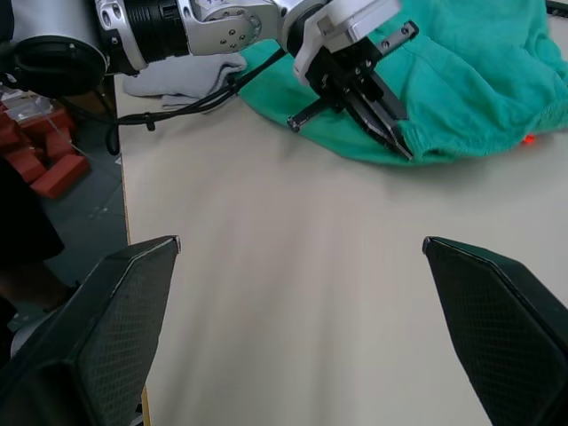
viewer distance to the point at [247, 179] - 318 mm
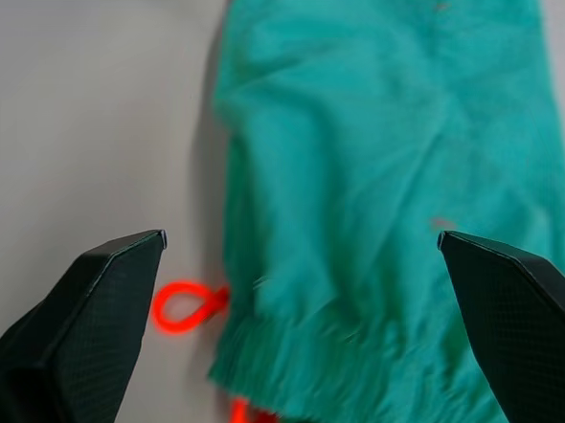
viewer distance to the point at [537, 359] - 66 mm
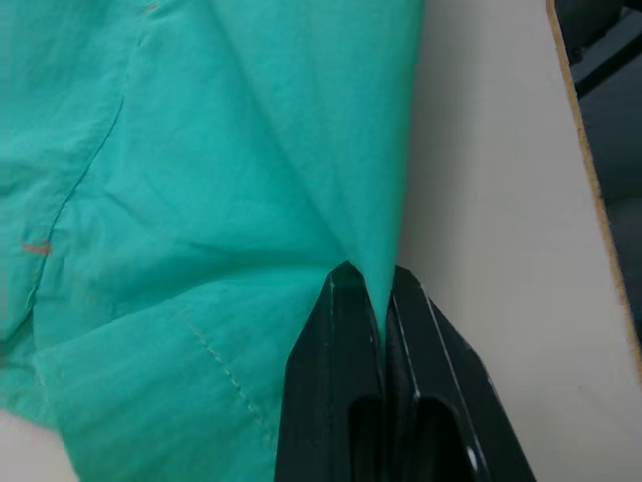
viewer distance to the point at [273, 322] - 88 mm
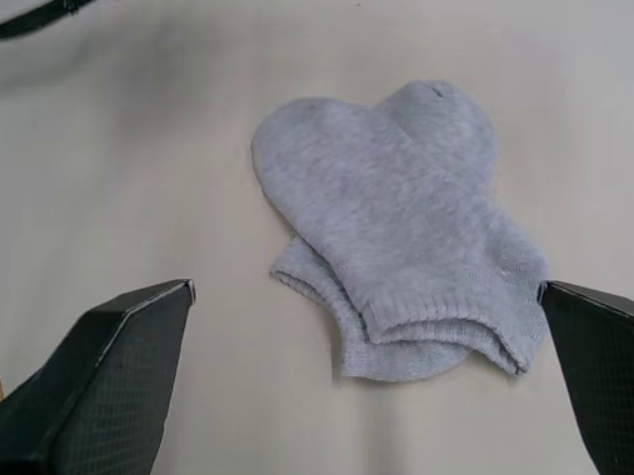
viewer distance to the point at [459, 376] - 185 mm
